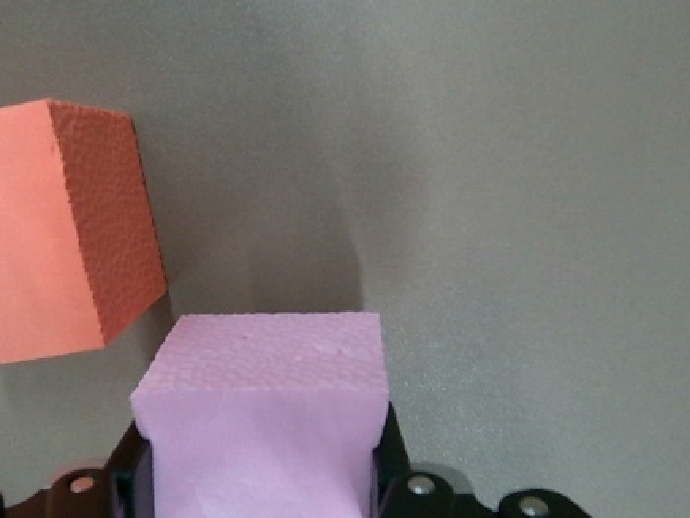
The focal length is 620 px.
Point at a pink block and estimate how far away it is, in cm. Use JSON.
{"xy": [260, 409], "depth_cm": 12.9}
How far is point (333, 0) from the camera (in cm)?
19.1
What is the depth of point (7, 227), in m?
0.14
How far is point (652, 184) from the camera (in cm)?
19.4
